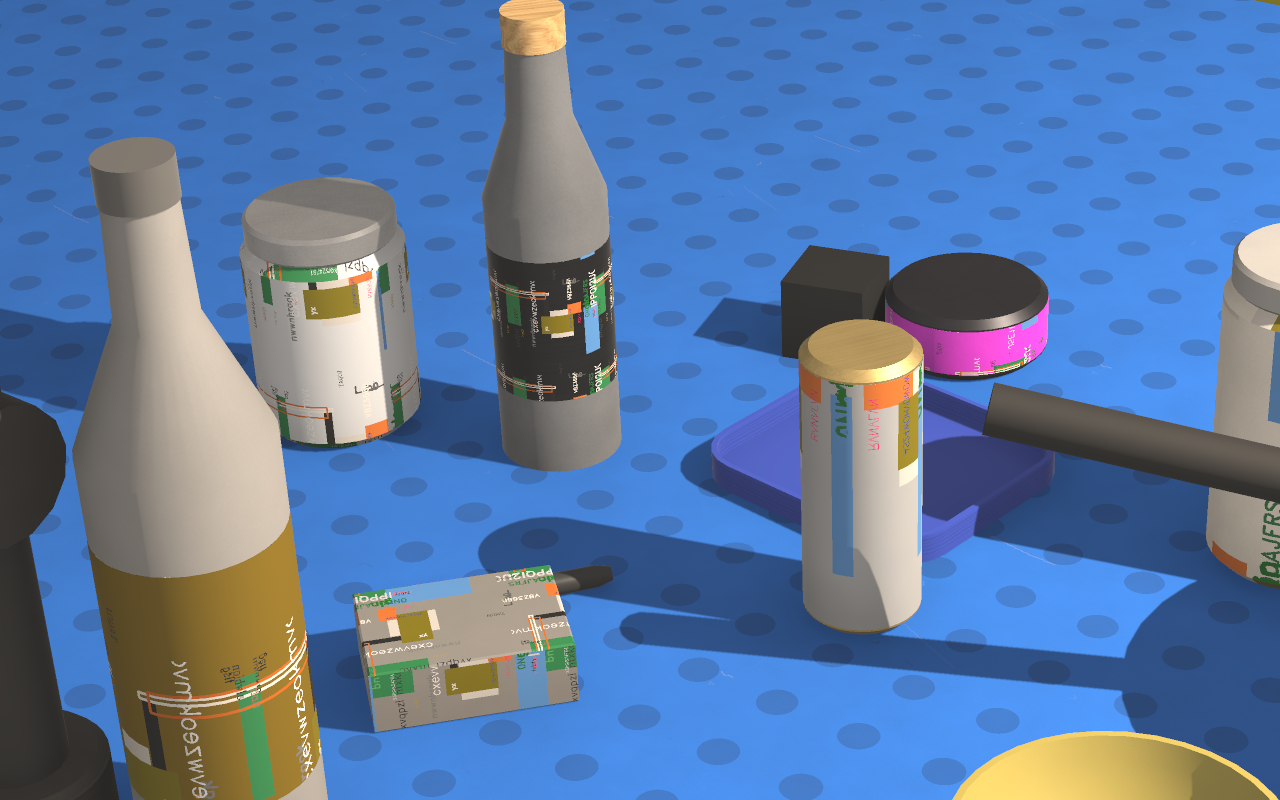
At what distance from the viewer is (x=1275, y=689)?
1121 mm

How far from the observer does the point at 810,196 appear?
5.128 feet

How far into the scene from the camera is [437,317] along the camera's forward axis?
145.1 centimetres

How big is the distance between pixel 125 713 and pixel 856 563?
0.325 metres

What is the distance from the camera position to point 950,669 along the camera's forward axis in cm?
114.4

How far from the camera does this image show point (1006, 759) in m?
1.024

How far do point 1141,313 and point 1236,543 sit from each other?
0.260m

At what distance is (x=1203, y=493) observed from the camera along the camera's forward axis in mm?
1258

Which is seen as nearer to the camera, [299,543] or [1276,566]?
[1276,566]

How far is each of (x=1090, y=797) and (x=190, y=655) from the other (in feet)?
1.156

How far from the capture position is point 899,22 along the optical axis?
1795 mm

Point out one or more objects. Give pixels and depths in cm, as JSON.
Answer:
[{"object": "box", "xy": [465, 648], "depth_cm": 112.2}, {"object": "jar", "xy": [330, 311], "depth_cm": 128.8}]

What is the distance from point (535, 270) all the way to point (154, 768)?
1.117ft

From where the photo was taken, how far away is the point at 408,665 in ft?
3.651

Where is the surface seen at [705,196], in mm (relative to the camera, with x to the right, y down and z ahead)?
(39, -121, 1570)

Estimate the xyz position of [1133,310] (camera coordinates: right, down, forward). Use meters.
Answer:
(0.265, -0.048, 1.421)

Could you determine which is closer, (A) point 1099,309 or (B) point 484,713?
(B) point 484,713

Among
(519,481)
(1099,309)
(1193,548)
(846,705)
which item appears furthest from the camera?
(1099,309)
